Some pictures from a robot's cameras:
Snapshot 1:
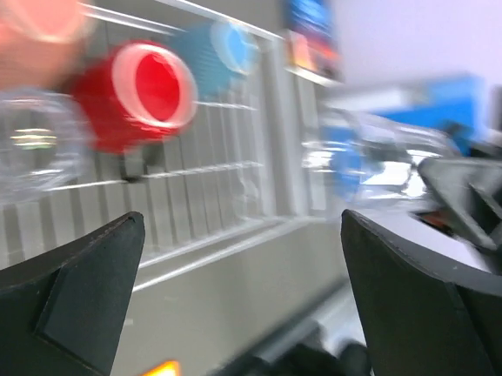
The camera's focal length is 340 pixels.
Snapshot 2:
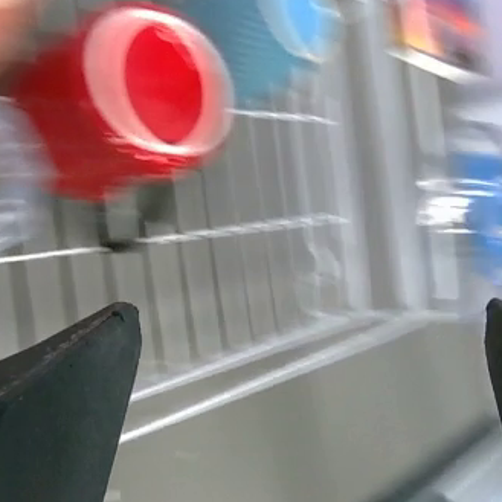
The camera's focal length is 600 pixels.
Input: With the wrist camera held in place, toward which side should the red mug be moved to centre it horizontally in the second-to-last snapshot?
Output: right
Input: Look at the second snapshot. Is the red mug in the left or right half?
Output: left
